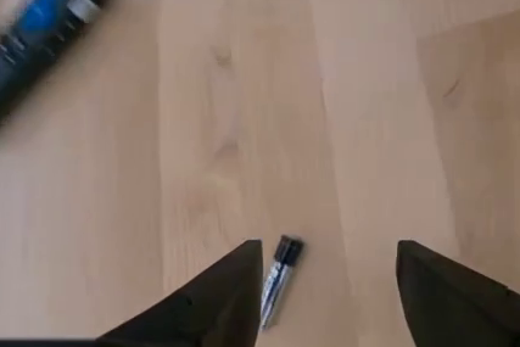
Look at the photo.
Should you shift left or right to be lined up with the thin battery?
left
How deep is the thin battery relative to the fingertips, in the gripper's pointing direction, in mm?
58
